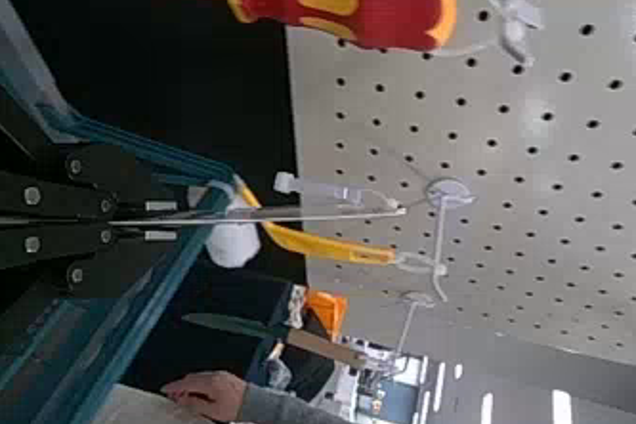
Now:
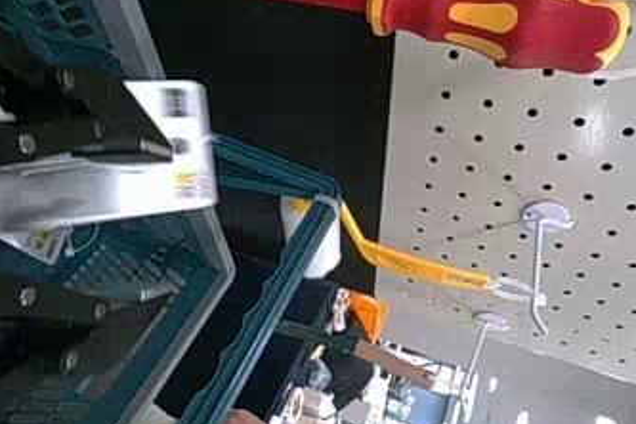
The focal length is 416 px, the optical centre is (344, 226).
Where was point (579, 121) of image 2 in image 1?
[461, 101]
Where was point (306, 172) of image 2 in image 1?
[198, 159]
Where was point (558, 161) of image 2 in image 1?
[450, 140]
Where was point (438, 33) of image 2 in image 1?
[293, 18]
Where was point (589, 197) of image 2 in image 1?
[482, 173]
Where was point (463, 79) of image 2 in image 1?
[355, 67]
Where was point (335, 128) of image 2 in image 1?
[247, 120]
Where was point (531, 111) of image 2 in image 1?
[419, 94]
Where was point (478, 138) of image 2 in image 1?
[376, 122]
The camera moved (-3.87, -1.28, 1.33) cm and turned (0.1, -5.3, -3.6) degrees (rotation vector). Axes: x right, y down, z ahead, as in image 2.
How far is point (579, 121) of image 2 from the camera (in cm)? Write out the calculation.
In image 1: (461, 101)
Lens distortion: small
With the camera's turn undone = (461, 101) rotated by (-0.1, 5.3, 3.6) degrees = (512, 107)
Shift in x = 512 - 579 = -67 px
Pixels from centre = 512 - 344 = 168 px
Depth = (focal length * move right - pixels from centre * move ahead) / shift = (416 * (-3.87) - 168 * 1.33) / (-67) = (-1609.92 - 223.44) / (-67) = -1833.36 / (-67) = 27.4 cm
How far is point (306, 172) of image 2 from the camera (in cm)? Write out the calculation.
In image 1: (198, 159)
Lens distortion: small
With the camera's turn undone = (198, 159) rotated by (-0.1, 5.3, 3.6) degrees = (244, 154)
Shift in x = 244 - 306 = -62 px
Pixels from centre = 244 - 344 = -100 px
Depth = (focal length * move right - pixels from centre * move ahead) / shift = (416 * (-3.87) - (-100) * 1.33) / (-62) = (-1609.92 - (-133)) / (-62) = -1476.92 / (-62) = 23.8 cm
